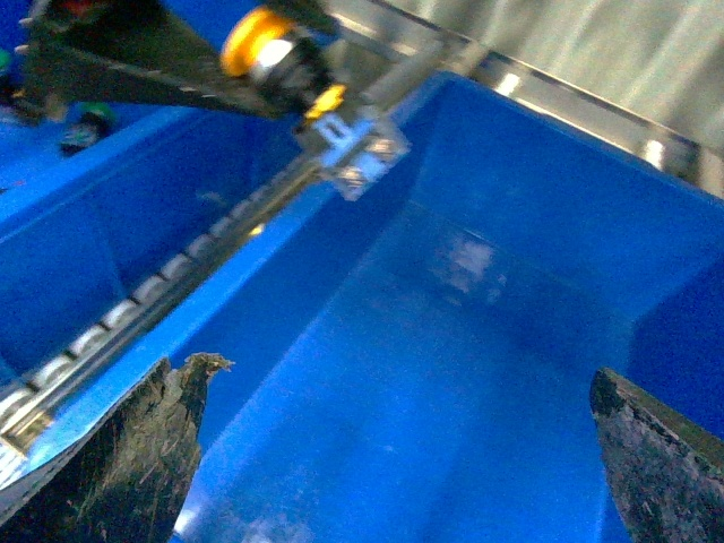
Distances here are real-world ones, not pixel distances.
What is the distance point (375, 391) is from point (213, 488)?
16.1 centimetres

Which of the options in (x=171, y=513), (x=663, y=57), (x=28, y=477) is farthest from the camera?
(x=663, y=57)

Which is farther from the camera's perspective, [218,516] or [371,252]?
[371,252]

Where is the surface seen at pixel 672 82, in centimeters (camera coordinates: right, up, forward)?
(56.7, 35.7, 81.6)

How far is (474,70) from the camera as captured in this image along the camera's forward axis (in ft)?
2.937

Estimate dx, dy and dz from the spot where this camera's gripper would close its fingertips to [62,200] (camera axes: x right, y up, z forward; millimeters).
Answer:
(-210, 74, 201)

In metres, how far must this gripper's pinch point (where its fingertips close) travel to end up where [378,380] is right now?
0.346

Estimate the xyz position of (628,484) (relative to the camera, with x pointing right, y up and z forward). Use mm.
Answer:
(53, -41, 88)

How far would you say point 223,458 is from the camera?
360mm

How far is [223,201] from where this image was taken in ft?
1.676

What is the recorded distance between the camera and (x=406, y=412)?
424mm

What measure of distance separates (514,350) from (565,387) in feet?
0.211

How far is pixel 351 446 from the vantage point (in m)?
0.392

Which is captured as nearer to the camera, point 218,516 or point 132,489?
point 132,489

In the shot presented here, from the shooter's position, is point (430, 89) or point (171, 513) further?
point (430, 89)

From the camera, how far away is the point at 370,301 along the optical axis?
0.496 metres

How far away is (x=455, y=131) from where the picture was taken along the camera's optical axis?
522mm

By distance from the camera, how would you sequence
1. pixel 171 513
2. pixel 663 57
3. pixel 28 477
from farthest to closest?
pixel 663 57 > pixel 171 513 > pixel 28 477

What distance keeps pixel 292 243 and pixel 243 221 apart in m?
0.218

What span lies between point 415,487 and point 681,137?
86.8cm

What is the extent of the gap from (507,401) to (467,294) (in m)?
0.131

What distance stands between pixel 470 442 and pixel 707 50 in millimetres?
817

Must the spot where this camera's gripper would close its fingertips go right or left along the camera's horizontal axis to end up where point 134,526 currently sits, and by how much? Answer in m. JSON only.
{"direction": "left", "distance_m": 0.047}

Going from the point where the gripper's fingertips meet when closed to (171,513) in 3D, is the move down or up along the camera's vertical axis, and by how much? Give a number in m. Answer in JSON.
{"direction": "down", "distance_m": 0.025}

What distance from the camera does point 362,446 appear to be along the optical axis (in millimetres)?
394

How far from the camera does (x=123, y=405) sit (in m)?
0.079

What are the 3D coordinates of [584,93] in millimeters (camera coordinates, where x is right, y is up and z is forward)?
(438, 363, 883)
